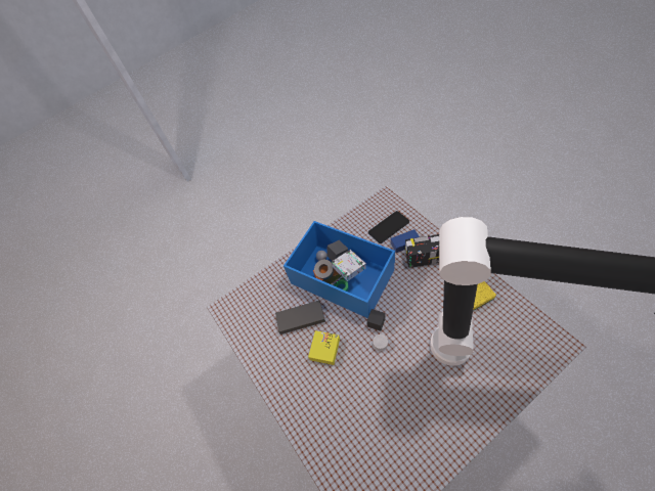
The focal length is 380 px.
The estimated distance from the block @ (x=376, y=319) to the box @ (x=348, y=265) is 0.19m.
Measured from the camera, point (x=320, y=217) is 2.39m away.
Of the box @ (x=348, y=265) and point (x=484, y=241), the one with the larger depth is the box @ (x=348, y=265).
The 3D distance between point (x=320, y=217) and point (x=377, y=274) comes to 1.14m.
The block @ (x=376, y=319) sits 1.17m from the camera.
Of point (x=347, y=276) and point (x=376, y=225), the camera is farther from point (x=376, y=225).
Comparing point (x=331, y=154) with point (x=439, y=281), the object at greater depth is point (x=331, y=154).
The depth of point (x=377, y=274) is 1.31m.
